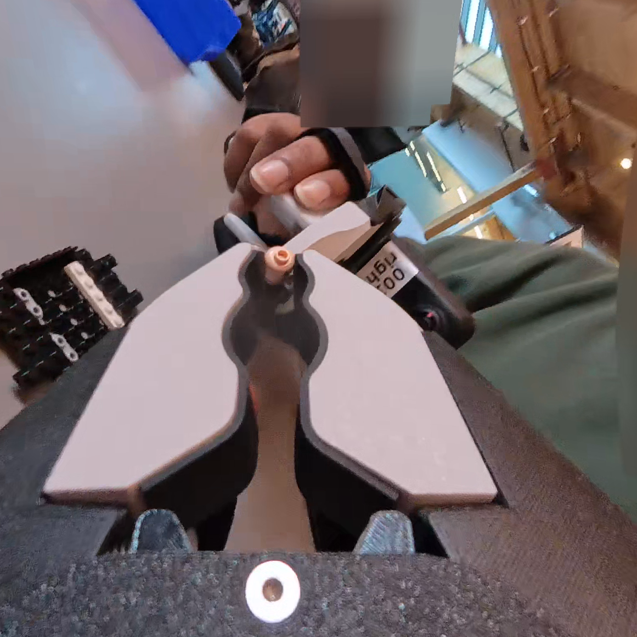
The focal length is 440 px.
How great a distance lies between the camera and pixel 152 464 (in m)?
0.066

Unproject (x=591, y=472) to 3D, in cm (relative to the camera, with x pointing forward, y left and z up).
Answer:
(28.5, -15.8, -8.8)

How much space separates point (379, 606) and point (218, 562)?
18 millimetres

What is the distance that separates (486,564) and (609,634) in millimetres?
13

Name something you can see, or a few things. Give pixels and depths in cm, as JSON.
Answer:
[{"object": "small round peach peg", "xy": [278, 261], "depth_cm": 13.8}]

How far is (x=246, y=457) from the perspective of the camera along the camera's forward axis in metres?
0.077

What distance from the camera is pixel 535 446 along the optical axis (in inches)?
2.98

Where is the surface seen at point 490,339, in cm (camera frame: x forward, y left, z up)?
(37.7, -13.7, -1.4)

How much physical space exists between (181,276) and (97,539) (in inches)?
10.75

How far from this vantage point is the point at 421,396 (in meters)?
0.082

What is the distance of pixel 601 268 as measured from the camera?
0.435 metres

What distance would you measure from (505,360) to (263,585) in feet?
1.096

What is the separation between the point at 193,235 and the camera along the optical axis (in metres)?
0.364

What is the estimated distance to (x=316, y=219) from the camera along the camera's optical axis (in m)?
0.197

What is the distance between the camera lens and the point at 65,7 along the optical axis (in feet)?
1.149
